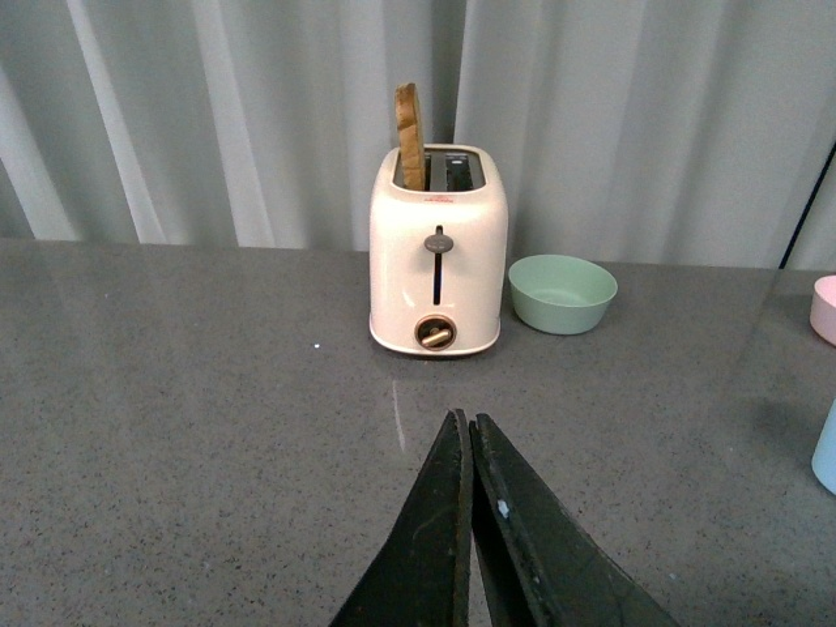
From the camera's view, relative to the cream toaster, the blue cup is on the right.
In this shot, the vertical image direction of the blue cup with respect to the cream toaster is down.
